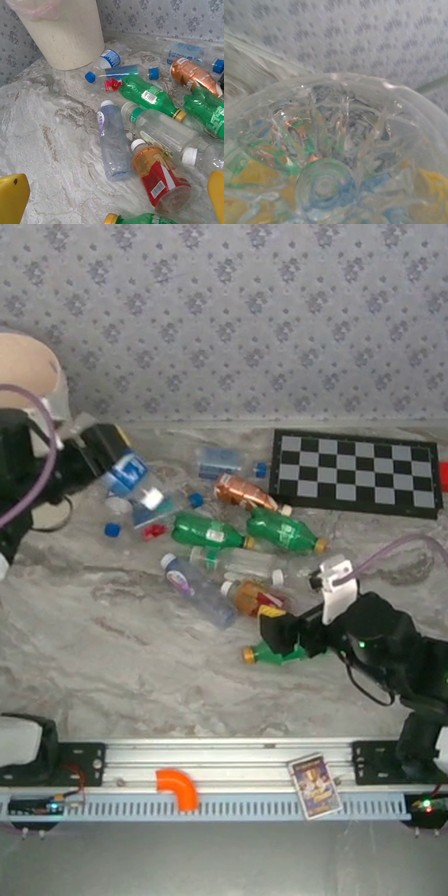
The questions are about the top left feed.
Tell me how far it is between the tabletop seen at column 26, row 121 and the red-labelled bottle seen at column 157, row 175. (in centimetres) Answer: 39.1
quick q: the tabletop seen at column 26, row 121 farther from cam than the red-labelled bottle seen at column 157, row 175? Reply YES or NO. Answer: YES
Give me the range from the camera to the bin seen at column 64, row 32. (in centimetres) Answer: 52.4
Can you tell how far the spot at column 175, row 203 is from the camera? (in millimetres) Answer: 263
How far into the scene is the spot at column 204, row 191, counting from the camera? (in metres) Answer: 0.293
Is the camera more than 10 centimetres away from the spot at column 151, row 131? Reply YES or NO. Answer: YES
